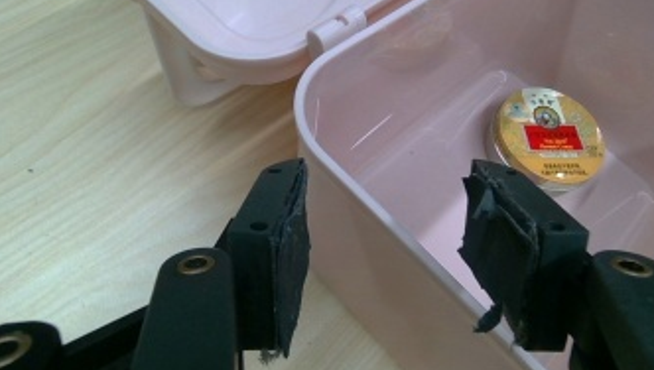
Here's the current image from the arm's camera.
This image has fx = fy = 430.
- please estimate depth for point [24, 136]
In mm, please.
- 250 millimeters
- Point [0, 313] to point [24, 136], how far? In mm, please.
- 98 millimeters
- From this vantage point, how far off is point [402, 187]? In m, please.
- 0.256 meters
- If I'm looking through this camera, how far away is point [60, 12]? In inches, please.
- 11.5 inches
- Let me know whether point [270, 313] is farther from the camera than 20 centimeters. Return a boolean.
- False
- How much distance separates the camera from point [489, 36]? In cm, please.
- 24.6 centimeters
